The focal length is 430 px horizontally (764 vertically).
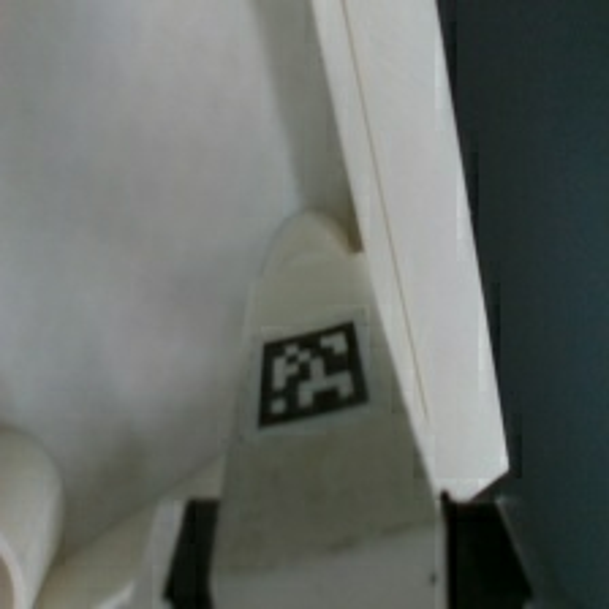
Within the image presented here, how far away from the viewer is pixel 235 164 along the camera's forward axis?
0.14m

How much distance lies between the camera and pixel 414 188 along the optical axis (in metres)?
0.12

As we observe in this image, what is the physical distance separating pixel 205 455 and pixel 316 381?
0.308 feet

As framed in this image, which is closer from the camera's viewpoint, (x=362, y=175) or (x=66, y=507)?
(x=362, y=175)

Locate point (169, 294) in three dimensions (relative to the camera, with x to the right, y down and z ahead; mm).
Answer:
(-48, -1, 147)

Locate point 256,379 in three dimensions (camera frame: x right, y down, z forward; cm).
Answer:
(-1.0, 0.8, 8.1)

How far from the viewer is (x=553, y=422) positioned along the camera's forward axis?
0.543 feet

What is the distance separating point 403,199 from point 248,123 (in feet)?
0.17

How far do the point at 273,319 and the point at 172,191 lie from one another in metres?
0.06

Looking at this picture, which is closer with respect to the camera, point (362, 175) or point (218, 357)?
point (362, 175)

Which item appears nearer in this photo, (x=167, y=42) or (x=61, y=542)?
(x=167, y=42)

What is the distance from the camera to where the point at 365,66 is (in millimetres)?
110

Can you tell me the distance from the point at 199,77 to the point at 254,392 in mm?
78

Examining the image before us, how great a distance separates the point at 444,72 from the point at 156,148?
8.8 cm

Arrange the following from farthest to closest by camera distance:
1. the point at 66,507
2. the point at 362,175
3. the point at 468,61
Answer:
the point at 66,507 > the point at 468,61 > the point at 362,175

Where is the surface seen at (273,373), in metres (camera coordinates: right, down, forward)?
(-0.007, 0.008, 0.081)

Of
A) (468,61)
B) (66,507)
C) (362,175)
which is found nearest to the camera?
(362,175)

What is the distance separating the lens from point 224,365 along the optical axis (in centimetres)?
15.3

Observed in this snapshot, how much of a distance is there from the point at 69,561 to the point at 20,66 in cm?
10.0

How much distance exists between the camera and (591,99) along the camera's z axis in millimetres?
142

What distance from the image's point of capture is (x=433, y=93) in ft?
0.37

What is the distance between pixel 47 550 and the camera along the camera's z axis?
15.3 centimetres

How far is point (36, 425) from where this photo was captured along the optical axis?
0.15 meters
